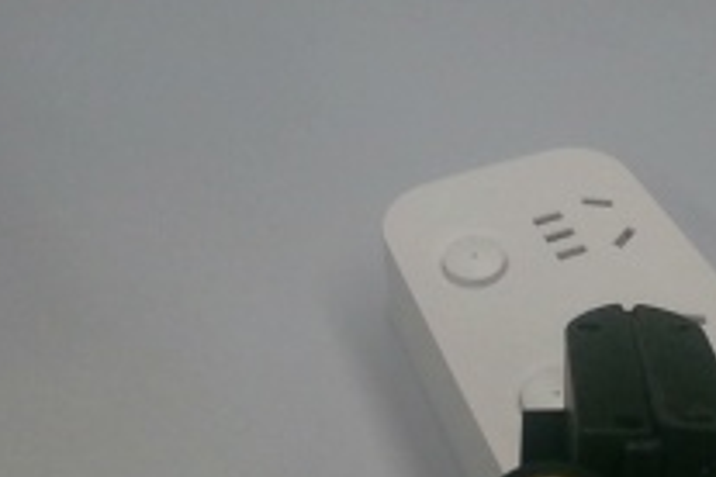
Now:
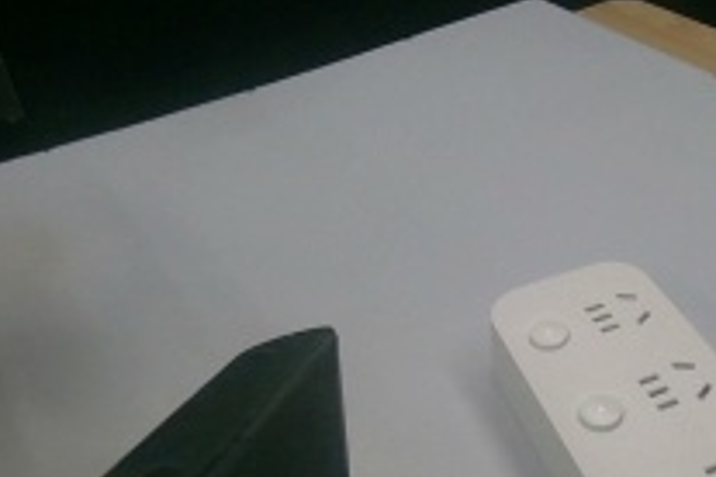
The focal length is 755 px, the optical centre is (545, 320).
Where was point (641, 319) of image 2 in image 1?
[620, 240]
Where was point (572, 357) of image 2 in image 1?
[507, 298]
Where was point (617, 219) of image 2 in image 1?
[581, 89]
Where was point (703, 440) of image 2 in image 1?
out of view
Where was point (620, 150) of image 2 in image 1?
out of view
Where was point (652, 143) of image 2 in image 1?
out of view
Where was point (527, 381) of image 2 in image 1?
[434, 339]
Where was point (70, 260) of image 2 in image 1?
out of view
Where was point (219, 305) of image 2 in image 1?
out of view
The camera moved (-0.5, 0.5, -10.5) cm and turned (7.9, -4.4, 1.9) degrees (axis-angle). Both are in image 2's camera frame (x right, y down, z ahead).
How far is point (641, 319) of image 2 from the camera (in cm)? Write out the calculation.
Match in image 1: (620, 240)
Lens distortion: small
Corrected for the turn = (620, 240) rotated by (-7.9, 4.4, -1.9) degrees = (678, 341)
Disparity in x = 678 − 641 = 37 px
Pixels from centre = 678 − 545 = 133 px
Depth = (focal length × move right − pixels from centre × move ahead) / disparity = (755 × (-0.5) − 133 × (-10.5)) / 37 = (-377.5 − (-1396.5)) / 37 = 1019 / 37 = 27.5 cm
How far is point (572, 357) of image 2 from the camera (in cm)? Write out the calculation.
Match in image 1: (507, 298)
Lens distortion: small
Corrected for the turn = (507, 298) rotated by (-7.9, 4.4, -1.9) degrees = (566, 403)
Disparity in y = 403 − 357 = 46 px
Pixels from centre = 403 − 320 = 83 px
Depth = (focal length × move down − pixels from centre × move ahead) / disparity = (755 × 0.5 − 83 × (-10.5)) / 46 = (377.5 − (-871.5)) / 46 = 1249 / 46 = 27.2 cm
